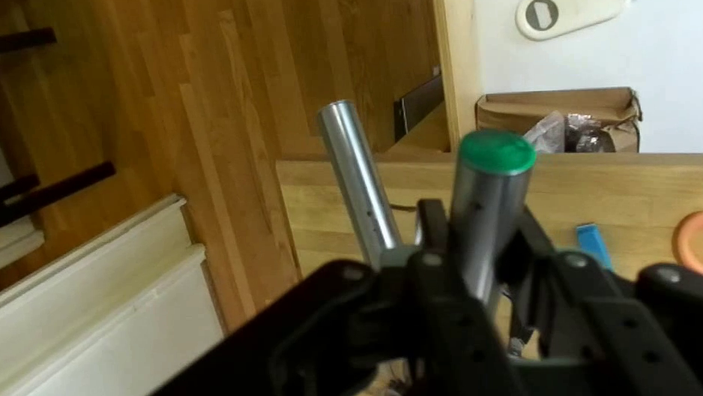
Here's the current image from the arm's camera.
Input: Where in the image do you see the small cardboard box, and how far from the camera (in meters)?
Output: (557, 106), 0.55 meters
